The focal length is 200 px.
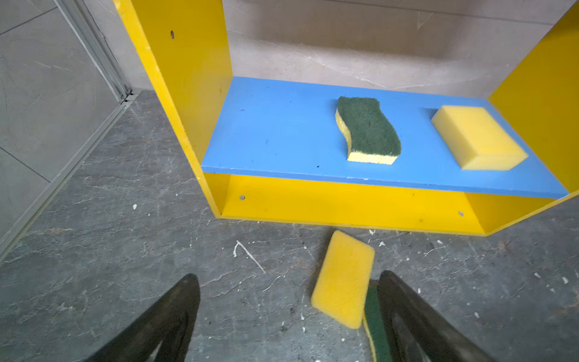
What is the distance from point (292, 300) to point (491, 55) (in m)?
0.67

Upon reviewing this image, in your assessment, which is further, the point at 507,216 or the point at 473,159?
the point at 507,216

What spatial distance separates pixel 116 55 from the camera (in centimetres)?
53.5

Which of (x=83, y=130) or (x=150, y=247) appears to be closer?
(x=150, y=247)

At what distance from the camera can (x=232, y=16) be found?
1.484 feet

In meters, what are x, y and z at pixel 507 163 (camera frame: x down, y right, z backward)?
(-0.010, 0.301, -0.280)

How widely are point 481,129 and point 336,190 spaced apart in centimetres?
23.4

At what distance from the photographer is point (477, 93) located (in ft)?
1.80

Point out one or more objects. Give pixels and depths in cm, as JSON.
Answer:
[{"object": "wavy green sponge", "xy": [368, 128], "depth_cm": 28.5}, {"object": "blue board", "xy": [282, 134], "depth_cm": 29.6}, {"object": "loose yellow sponge", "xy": [343, 278], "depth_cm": 30.1}, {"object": "yellow block", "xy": [477, 137], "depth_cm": 28.1}]

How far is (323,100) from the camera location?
35.3cm

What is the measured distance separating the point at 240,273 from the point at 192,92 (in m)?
0.25

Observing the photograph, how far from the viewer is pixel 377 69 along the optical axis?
20.41 inches

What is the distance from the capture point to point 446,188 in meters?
0.27

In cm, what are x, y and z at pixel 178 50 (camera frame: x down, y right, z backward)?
(-10.3, -10.2, -18.5)

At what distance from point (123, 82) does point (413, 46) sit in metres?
0.77

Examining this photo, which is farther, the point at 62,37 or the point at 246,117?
the point at 62,37

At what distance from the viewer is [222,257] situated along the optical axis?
331 mm

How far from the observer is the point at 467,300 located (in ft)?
1.05
